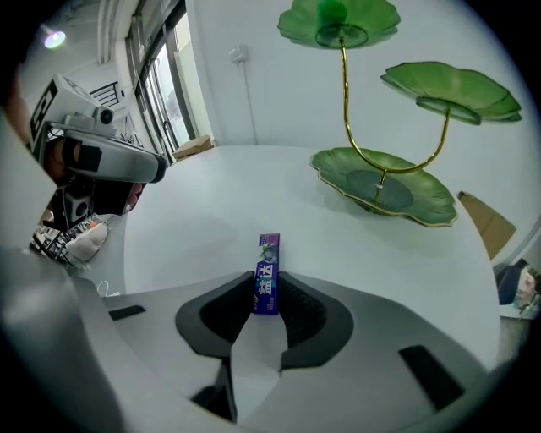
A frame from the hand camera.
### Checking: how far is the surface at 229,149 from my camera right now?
The camera is 64.3 centimeters from the surface at 229,149.

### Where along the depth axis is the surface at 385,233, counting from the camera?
Approximately 13.4 centimeters.

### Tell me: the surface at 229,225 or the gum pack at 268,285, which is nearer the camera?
It's the gum pack at 268,285.

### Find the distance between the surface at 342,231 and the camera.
15.2 centimeters, roughly.

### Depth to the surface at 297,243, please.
Depth: 15.1 centimeters.

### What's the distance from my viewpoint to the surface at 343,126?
Estimated at 41.2 centimeters.

